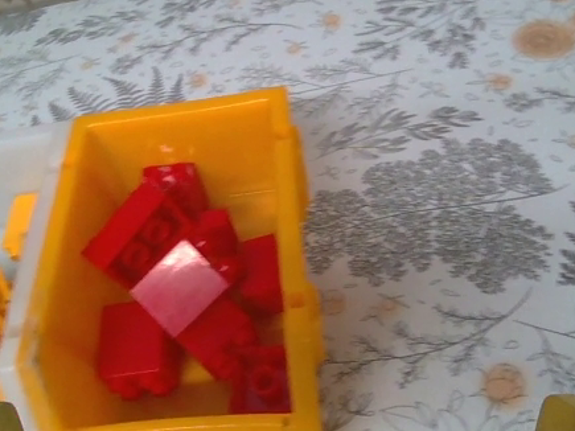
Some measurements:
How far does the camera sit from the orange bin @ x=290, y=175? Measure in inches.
9.4 in
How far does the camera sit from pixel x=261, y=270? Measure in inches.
10.3 in
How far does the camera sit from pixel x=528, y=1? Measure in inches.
15.6 in
